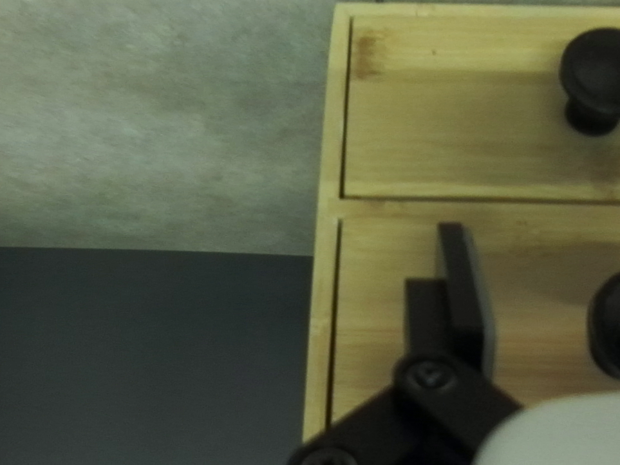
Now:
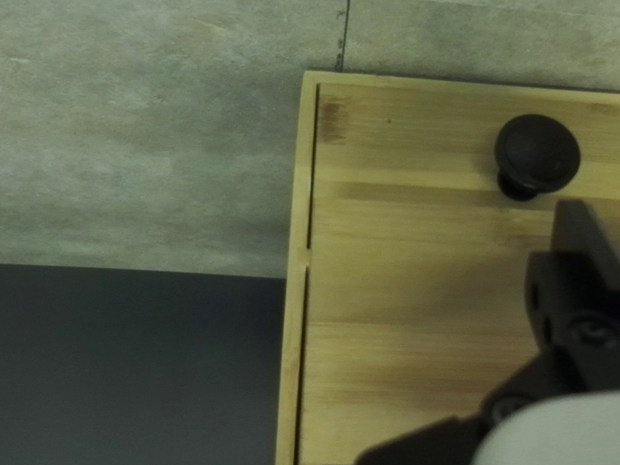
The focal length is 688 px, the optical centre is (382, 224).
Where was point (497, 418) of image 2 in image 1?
on the gripper
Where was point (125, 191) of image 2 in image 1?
[158, 158]
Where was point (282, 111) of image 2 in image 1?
[318, 48]
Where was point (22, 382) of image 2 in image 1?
[67, 370]
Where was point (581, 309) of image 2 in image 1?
on the gripper
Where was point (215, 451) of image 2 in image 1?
[267, 442]
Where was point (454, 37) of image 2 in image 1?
out of view
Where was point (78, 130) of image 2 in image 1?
[99, 84]
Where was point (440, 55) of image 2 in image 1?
out of view
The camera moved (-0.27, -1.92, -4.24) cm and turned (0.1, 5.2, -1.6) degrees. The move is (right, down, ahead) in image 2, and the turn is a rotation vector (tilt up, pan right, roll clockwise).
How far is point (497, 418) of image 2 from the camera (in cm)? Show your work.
Same point in image 1: it moves with the camera, so can't triangulate
Estimated depth ~ 9.3 cm
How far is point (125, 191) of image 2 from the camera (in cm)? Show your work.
Same point in image 1: (158, 158)
Lens distortion: small
Corrected for the turn = (158, 158) rotated by (-0.1, -5.2, 1.6) degrees = (89, 150)
Shift in y = 150 - 191 = -41 px
Pixels from centre = 150 - 224 = -74 px
Depth = (focal length * move down - pixels from centre * move ahead) / shift = (688 * (-1.92) - (-74) * (-4.24)) / (-41) = (-1320.96 - 313.76) / (-41) = -1634.72 / (-41) = 39.9 cm
